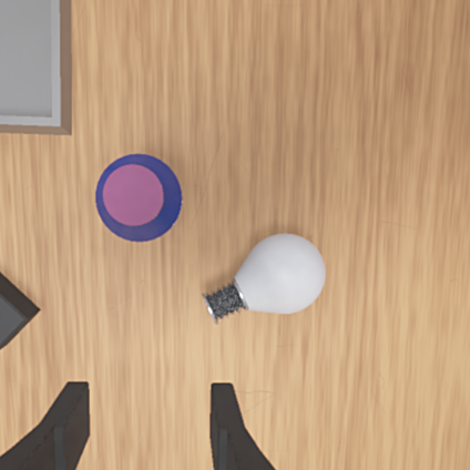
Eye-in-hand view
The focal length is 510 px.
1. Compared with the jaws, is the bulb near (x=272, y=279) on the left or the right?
right
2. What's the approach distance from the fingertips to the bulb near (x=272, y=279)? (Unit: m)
0.173 m
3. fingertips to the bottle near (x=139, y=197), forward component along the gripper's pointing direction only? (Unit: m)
0.103 m
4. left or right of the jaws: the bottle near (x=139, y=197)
left
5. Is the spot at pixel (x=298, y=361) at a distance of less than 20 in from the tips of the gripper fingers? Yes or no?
yes
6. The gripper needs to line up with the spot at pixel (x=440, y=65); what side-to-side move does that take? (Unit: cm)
19.7 cm to the right
